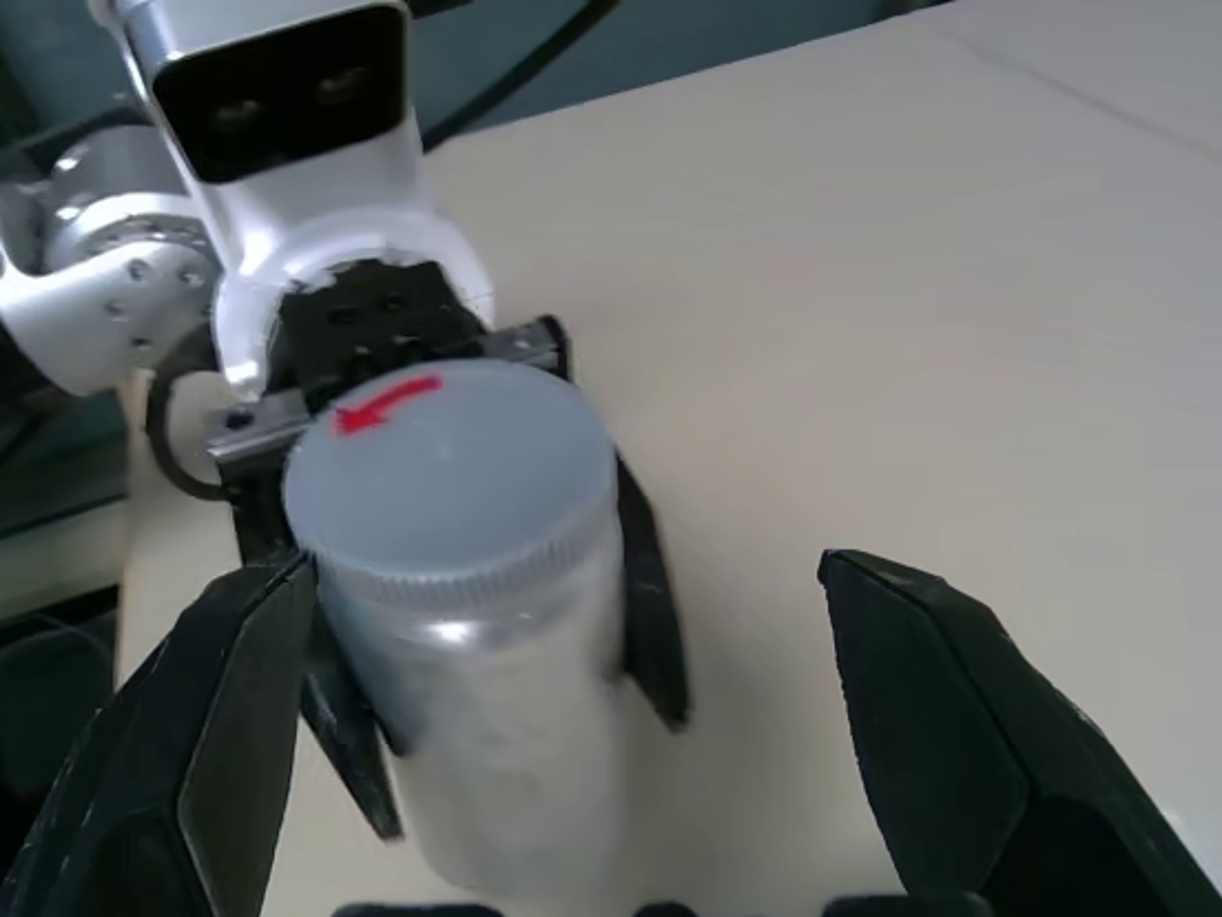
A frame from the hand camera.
I'd like to know the width of the grey round cap at (452,486). Round it. Don't use digits.
=> five centimetres
Give the depth of the grey round cap at (452,486) relative to the camera. Round it. Don't use digits.
=> thirteen centimetres
